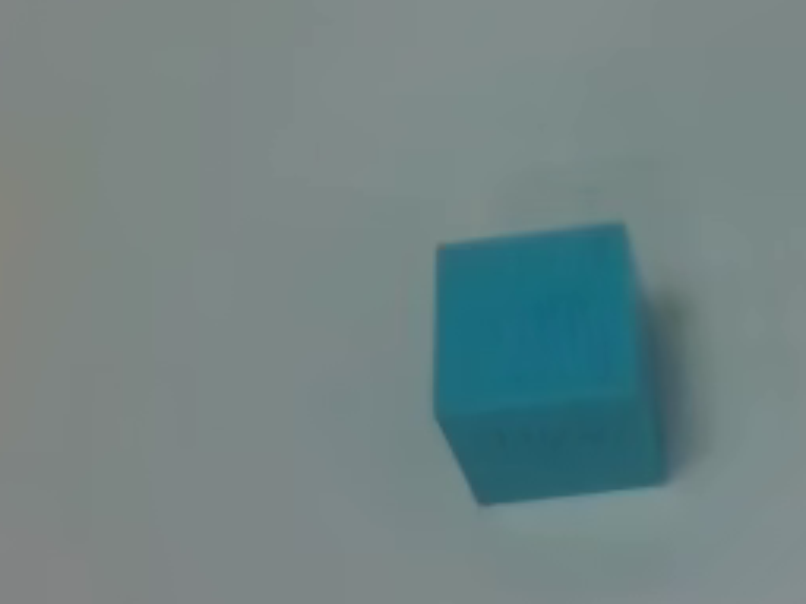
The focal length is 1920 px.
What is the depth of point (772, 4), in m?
0.467
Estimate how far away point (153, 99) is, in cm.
48.8
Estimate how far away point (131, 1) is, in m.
0.510
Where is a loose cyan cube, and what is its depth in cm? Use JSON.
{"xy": [551, 358], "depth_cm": 37.2}
